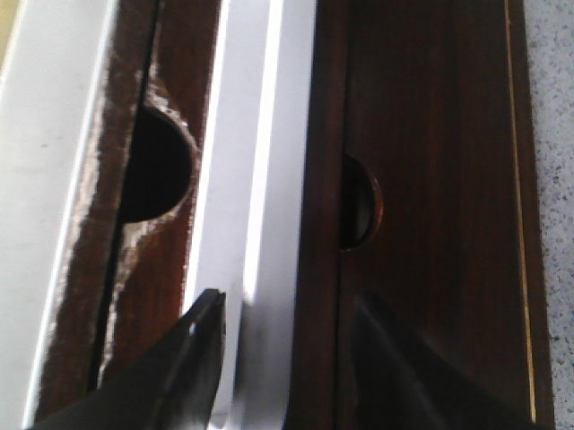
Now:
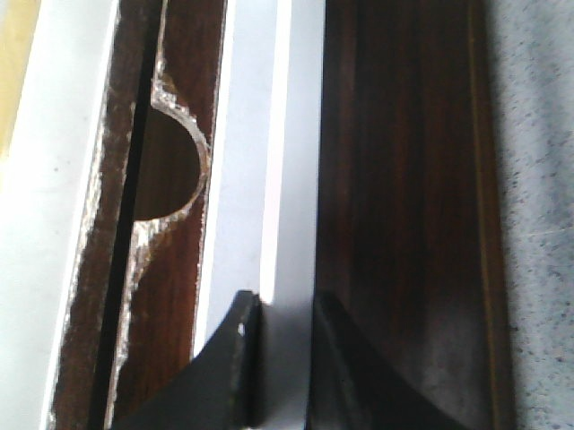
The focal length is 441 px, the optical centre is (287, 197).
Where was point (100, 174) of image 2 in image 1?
[99, 152]
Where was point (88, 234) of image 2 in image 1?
[81, 224]
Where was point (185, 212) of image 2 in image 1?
moved
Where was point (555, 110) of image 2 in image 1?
out of view
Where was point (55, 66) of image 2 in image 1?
[44, 22]
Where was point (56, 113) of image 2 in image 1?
[45, 78]
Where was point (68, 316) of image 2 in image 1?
[54, 325]
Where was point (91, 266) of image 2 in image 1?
[84, 264]
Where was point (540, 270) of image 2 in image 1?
out of view
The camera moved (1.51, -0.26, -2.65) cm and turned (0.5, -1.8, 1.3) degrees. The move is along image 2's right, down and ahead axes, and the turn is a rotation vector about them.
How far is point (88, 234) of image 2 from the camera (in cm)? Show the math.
Same point in image 1: (81, 224)
Lens distortion: small
Corrected for the turn = (81, 224) rotated by (-0.5, 1.8, -1.3) degrees = (98, 232)
Parallax in x = 98 − 88 = 10 px
Pixels from centre = 98 − 287 = -189 px
Depth = (focal length × move right − pixels from centre × move ahead) ÷ parallax = (441 × 1.51 − (-189) × (-2.65)) ÷ 10 = (665.91 − 500.85) ÷ 10 = 165.06 ÷ 10 = 16.5 cm
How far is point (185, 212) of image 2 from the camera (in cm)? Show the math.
Same point in image 1: it moved, so can't triangulate
Depth by eye ≈ 16.2 cm
